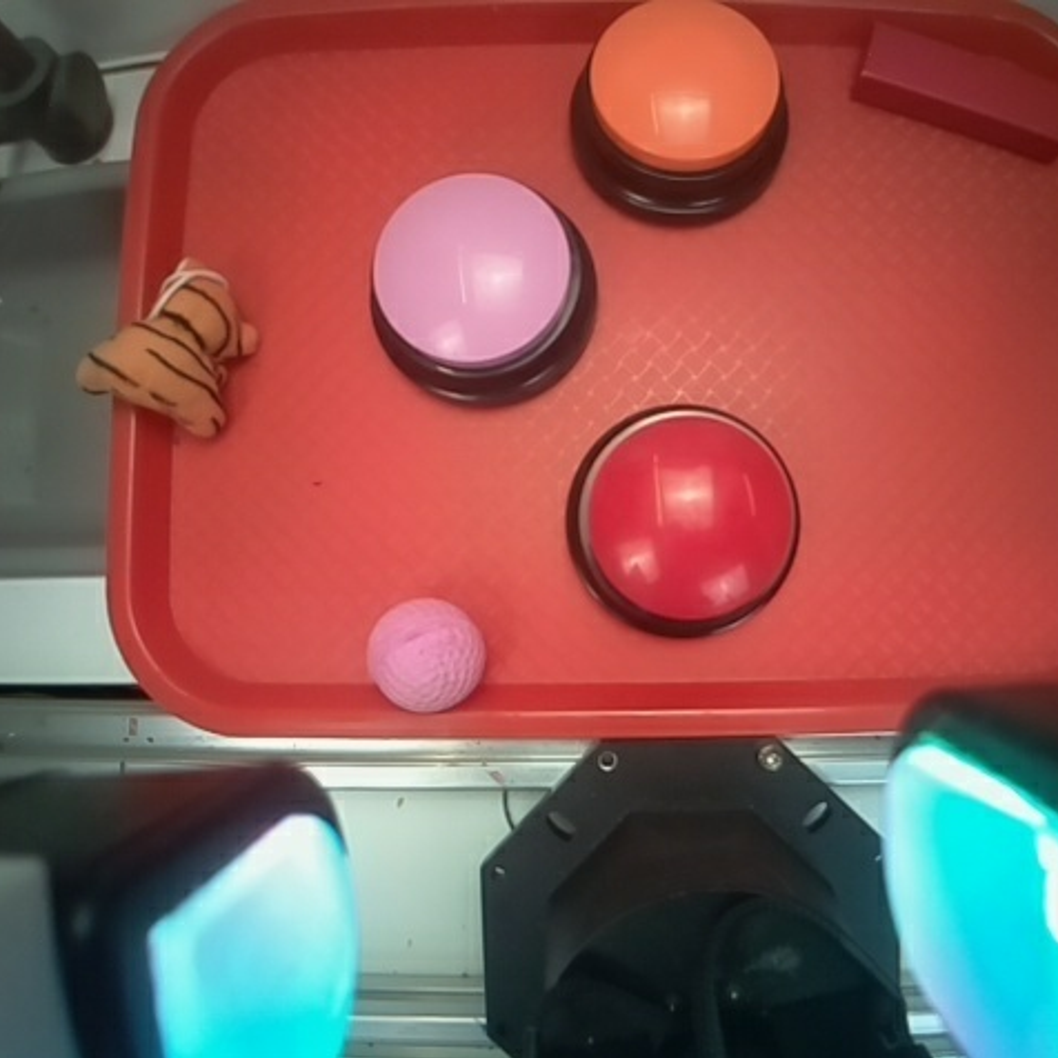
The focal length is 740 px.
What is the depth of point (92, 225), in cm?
28.5
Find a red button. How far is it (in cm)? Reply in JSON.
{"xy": [687, 514], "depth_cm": 24.7}
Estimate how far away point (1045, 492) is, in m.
0.288
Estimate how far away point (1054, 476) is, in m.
0.288
